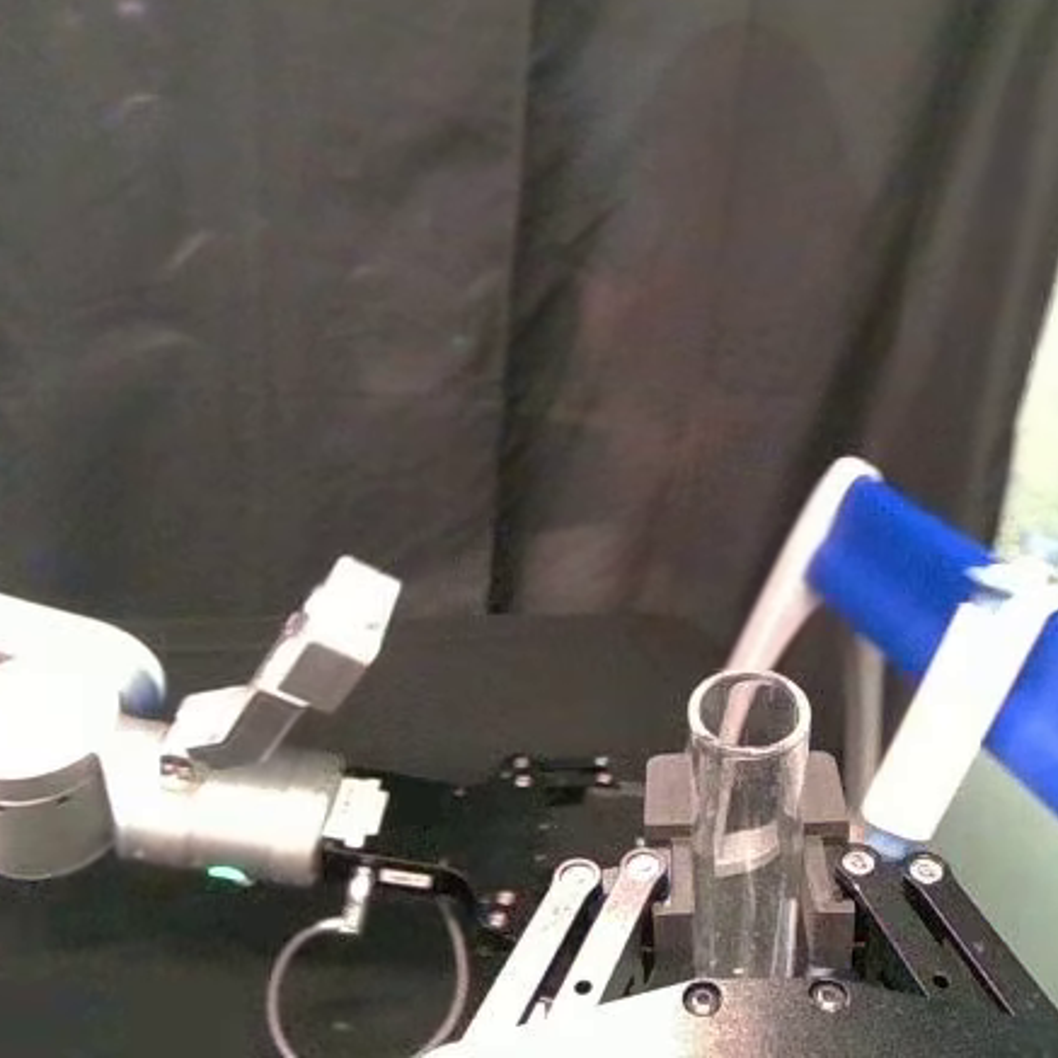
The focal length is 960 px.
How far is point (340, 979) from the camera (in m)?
0.474
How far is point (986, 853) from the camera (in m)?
0.979
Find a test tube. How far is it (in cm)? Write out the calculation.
Location: (749, 717)
Opposite edges: (693, 824), (802, 824)
Apparent size = 802 - 693 = 109 px
True size ≈ 1.8 cm
Distance = focal length × true size / apparent size = 960 × 1.8 / 109 = 15.9 cm
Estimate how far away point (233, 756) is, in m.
0.372
